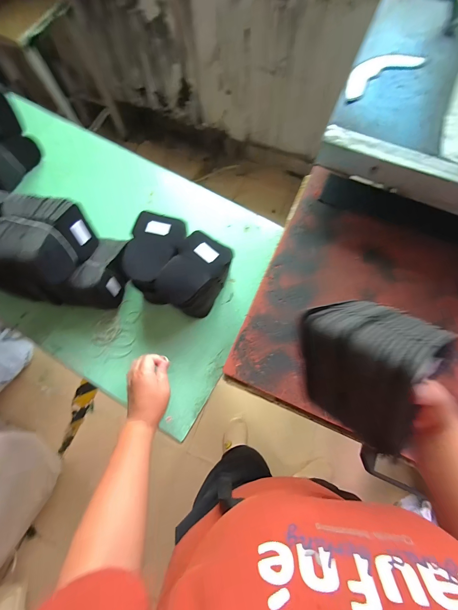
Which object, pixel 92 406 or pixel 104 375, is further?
pixel 92 406

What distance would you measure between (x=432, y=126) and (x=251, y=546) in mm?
657

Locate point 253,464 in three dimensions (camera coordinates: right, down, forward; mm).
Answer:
(69, 454, 754)

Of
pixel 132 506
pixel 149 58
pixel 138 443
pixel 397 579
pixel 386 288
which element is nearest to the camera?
pixel 397 579

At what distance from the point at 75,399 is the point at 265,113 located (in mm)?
1645

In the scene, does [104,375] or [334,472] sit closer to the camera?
[104,375]

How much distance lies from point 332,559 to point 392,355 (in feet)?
0.554

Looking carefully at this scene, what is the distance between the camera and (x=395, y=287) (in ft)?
1.676

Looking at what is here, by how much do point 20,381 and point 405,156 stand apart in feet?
5.231

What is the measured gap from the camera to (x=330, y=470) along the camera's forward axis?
42.27 inches

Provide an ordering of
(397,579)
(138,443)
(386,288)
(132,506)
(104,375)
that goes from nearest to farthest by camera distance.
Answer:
(397,579) < (132,506) < (138,443) < (386,288) < (104,375)

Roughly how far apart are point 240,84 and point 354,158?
3.540ft

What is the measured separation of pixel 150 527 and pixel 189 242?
1.094 m

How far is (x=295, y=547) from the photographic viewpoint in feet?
0.691

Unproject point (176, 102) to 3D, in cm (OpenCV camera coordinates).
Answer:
(-28.6, -109.7, 143.4)

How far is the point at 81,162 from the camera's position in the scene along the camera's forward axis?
0.694 m

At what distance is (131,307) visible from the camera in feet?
1.959

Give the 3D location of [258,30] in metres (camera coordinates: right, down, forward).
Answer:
(0.115, -1.070, 1.034)

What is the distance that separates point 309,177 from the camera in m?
0.608

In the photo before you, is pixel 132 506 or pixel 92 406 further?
pixel 92 406

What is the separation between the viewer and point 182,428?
52.0 cm

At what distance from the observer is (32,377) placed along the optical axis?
48.70 inches

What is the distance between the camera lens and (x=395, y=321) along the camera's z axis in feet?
0.920
